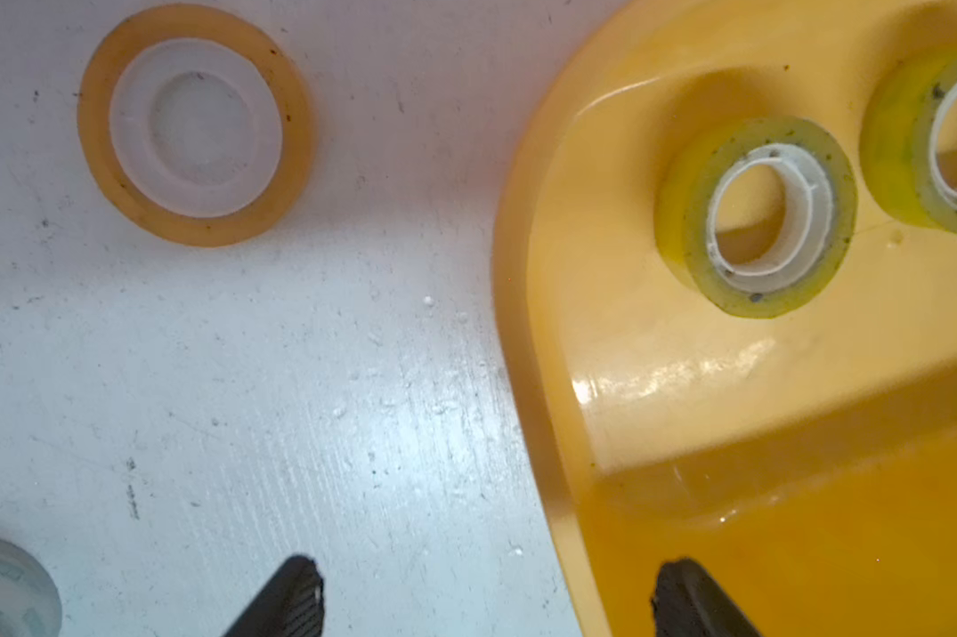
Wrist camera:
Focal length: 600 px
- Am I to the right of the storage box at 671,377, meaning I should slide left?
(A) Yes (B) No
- (B) No
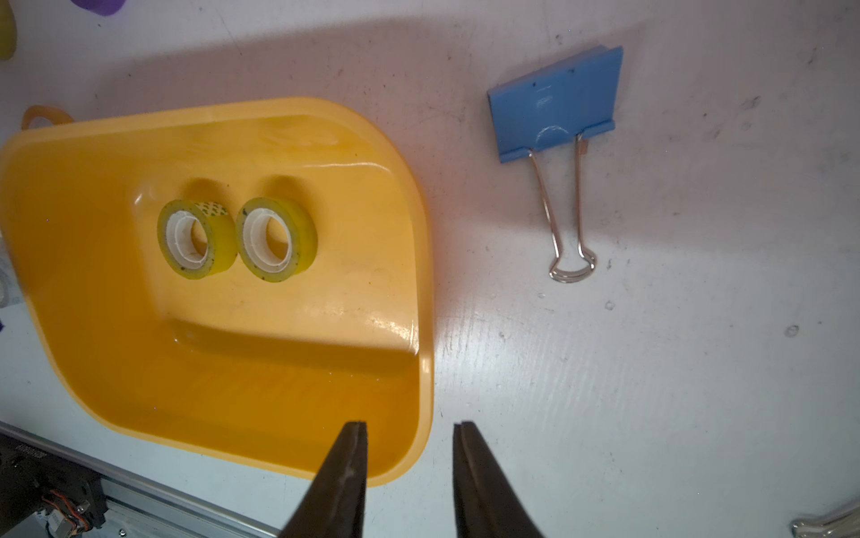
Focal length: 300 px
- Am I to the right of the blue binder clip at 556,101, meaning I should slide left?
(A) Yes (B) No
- (B) No
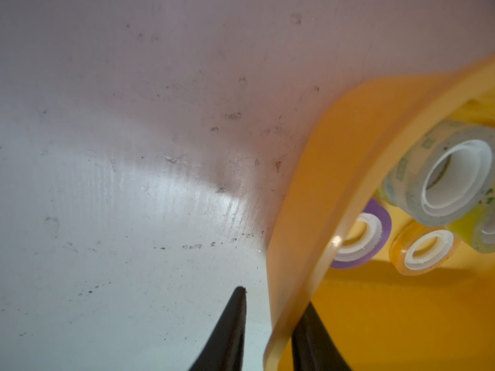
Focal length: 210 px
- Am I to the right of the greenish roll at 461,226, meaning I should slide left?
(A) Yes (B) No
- (B) No
